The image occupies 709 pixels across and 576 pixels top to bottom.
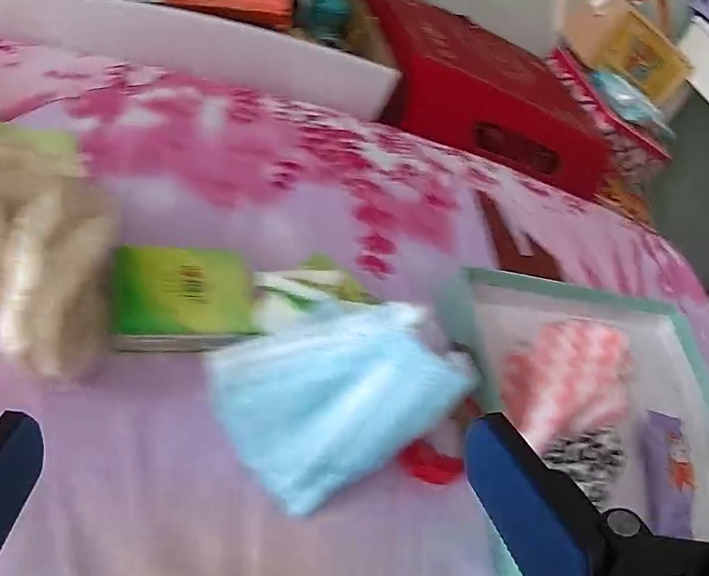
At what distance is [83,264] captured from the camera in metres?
0.152

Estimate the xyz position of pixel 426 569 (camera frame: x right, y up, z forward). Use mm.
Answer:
(39, -128, 203)

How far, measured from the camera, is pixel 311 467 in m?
0.180

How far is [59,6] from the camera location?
29.7 centimetres

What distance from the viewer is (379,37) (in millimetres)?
469

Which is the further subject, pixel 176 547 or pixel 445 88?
pixel 445 88

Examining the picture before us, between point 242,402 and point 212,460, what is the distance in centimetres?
2.8

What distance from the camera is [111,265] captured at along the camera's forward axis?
19.9 centimetres

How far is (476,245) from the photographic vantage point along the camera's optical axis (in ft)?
1.212

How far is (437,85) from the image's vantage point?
19.06 inches

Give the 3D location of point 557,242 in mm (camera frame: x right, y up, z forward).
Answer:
(188, 40, 432)

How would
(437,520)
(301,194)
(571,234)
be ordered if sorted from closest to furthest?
(437,520) → (301,194) → (571,234)

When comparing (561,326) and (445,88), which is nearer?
(561,326)

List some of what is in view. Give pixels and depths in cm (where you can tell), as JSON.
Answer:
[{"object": "tray", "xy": [693, 333]}, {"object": "blue mask", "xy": [334, 407], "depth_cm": 18.0}]

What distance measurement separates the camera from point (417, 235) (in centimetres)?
34.2

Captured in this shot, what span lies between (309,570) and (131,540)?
72 mm

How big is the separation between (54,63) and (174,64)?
0.101 m

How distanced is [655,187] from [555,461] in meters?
1.101
